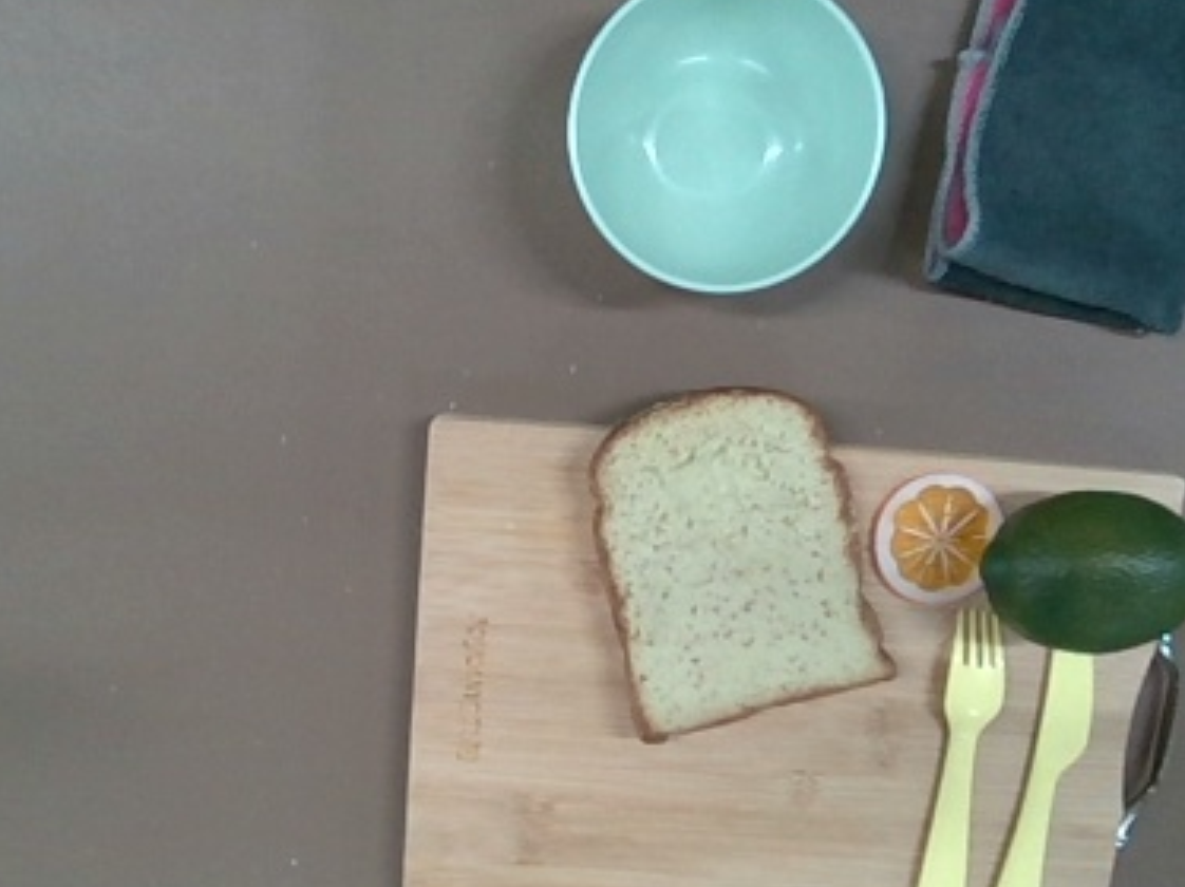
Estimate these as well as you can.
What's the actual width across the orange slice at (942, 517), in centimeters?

4.7 cm

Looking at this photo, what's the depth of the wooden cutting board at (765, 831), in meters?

Maybe 0.566 m.

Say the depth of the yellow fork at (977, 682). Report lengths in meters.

0.539 m or so.

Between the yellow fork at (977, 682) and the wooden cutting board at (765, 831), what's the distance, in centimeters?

Somewhere around 11.7 cm.

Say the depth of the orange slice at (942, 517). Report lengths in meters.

Estimated at 0.529 m.

